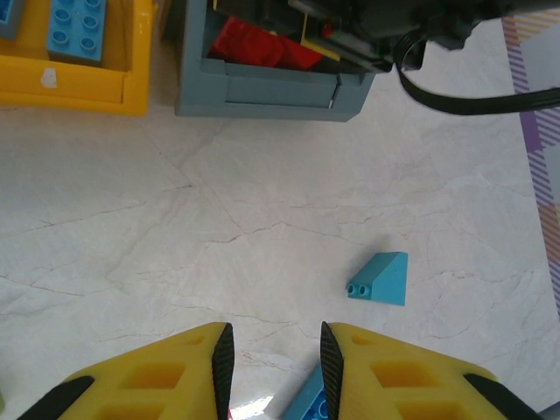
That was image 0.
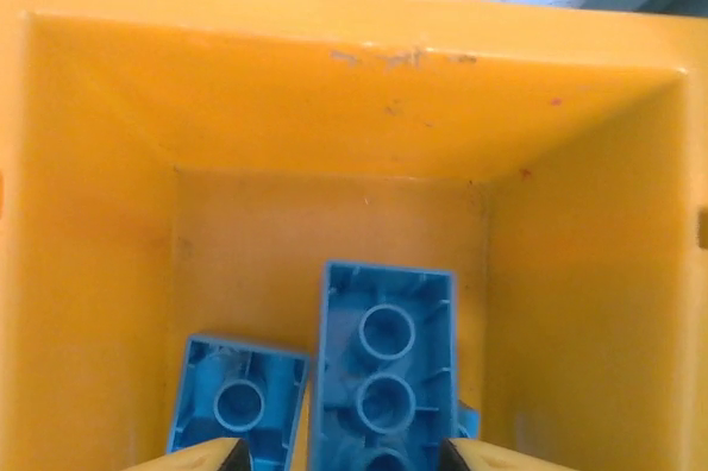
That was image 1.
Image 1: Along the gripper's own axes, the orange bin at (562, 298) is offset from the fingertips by 5 cm to the right, 2 cm up and 3 cm forward.
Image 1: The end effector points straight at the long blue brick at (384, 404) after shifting 1 cm to the right and 0 cm up.
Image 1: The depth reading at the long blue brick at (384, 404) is 11 cm.
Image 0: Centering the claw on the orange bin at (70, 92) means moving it 13 cm to the left and 5 cm up.
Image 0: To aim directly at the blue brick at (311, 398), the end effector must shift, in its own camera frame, down.
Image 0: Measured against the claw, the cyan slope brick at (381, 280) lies right.
